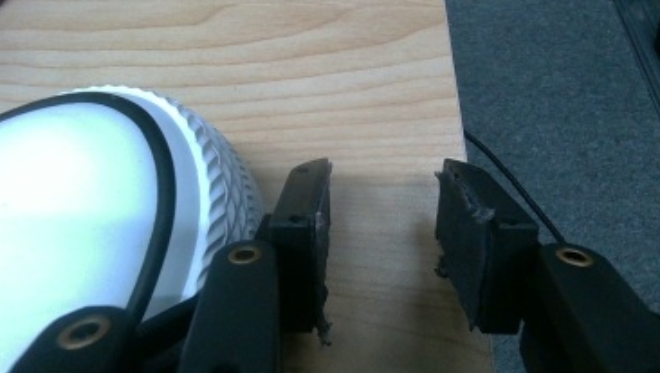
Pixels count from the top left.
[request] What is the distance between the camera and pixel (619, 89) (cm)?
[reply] approx. 89 cm
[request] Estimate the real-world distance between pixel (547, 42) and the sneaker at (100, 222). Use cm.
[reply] approx. 115 cm
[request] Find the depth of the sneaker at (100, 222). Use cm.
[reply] approx. 7 cm
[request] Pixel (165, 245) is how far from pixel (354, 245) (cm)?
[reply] approx. 5 cm
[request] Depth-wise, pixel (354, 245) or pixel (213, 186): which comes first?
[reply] pixel (213, 186)
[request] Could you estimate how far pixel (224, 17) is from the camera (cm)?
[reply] approx. 16 cm
